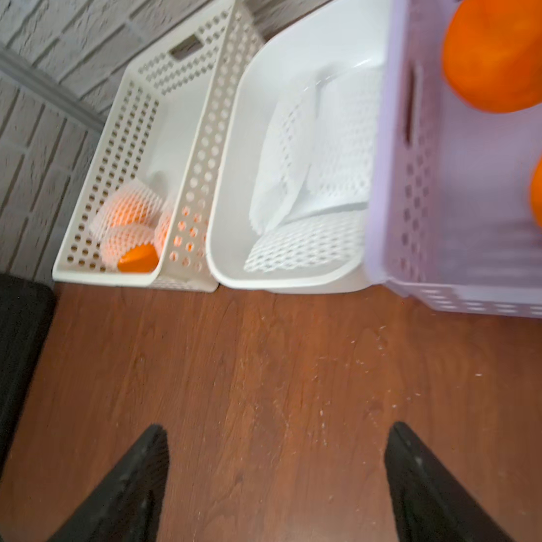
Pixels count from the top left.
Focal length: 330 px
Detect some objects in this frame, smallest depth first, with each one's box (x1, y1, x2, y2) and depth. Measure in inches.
1. white foam fruit net: [244, 210, 366, 272]; 9.7 in
2. white foam fruit net: [305, 67, 383, 206]; 10.6 in
3. white foam fruit net: [249, 74, 317, 234]; 12.3 in
4. orange fruit: [117, 243, 159, 273]; 15.0 in
5. white foam fruit net: [100, 224, 155, 270]; 15.9 in
6. orange fruit: [105, 195, 154, 228]; 17.6 in
7. white foam fruit net: [89, 179, 163, 251]; 17.8 in

